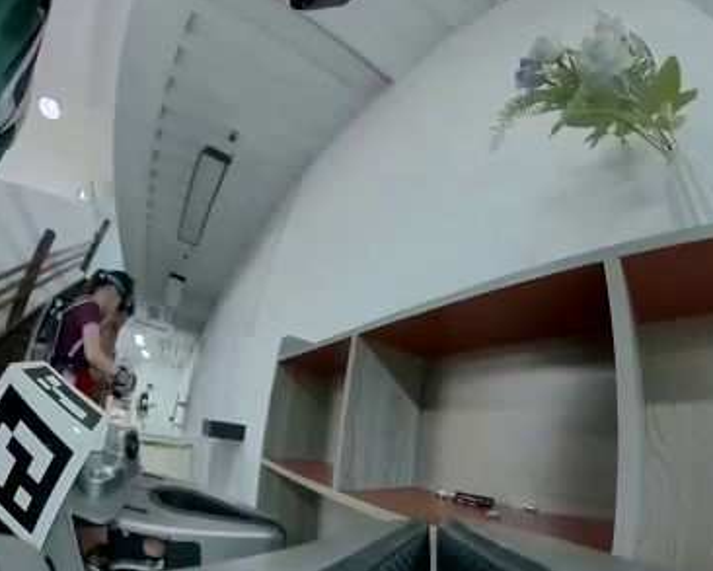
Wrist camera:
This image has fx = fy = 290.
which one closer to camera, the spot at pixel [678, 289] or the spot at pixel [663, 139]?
spot at pixel [678, 289]

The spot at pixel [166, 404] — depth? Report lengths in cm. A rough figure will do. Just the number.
429

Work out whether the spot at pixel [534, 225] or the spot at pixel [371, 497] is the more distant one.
spot at pixel [534, 225]

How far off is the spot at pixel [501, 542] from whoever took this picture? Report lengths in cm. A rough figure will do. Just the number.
6

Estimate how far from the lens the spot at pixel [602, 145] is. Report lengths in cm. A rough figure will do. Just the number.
34

